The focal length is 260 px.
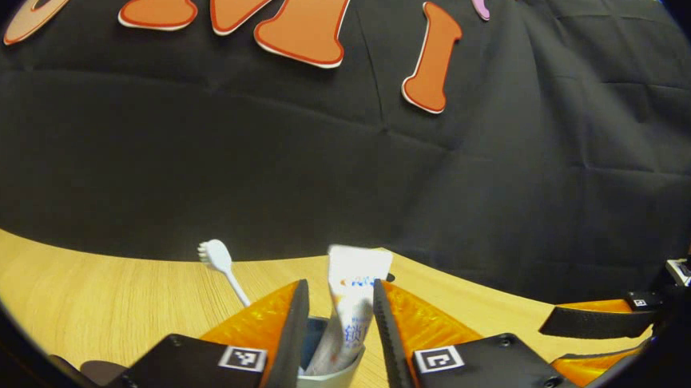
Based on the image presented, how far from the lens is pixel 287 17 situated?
309mm

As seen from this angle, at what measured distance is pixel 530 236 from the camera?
89.6 cm

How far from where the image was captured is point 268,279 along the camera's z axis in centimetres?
45.0

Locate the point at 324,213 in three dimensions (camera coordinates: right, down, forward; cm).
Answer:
(-4.3, 4.7, 53.0)

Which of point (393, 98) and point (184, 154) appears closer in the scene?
point (184, 154)

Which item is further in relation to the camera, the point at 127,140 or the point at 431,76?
the point at 431,76

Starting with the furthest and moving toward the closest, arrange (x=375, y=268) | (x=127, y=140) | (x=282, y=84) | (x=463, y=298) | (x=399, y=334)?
(x=463, y=298) → (x=282, y=84) → (x=127, y=140) → (x=375, y=268) → (x=399, y=334)

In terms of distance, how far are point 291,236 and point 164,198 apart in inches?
10.41

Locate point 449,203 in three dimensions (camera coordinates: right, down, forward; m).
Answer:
(0.321, 0.039, 0.744)

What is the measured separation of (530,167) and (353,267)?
100.6cm

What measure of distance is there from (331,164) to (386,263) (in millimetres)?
337

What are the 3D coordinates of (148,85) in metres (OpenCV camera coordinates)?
(-0.275, -0.164, 0.244)

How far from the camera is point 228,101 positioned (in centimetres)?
32.8

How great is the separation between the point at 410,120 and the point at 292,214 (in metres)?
0.359

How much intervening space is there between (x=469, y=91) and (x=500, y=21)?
51.8cm

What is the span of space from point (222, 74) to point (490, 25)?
3.206 feet

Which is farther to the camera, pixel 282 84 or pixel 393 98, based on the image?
pixel 393 98

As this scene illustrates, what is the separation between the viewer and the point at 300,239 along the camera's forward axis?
52.7cm

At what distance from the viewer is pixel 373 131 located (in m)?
0.510

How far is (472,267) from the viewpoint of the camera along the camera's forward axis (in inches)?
33.28

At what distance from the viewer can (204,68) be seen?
0.283 metres

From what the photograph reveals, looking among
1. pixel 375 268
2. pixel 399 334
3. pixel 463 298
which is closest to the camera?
pixel 399 334

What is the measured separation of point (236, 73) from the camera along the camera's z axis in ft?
1.032
